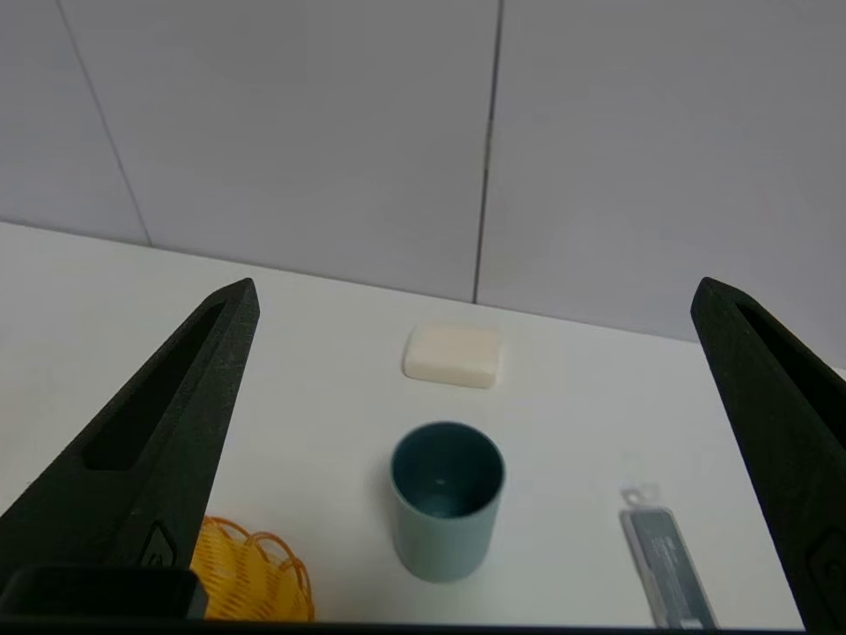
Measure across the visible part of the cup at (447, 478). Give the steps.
Real size ≈ 11.2 cm
Endpoints: (447, 422), (447, 581)
Apparent size = 581 - 422 = 159 px
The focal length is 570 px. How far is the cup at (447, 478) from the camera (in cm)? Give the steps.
Depth = focal length × real size / apparent size = 570 × 11.2 / 159 = 40.2 cm
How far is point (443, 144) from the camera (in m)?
0.507
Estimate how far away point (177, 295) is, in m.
0.627
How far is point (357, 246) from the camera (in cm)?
61.0
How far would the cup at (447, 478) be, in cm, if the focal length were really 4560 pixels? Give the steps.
Depth = focal length × real size / apparent size = 4560 × 11.2 / 159 = 321.2 cm
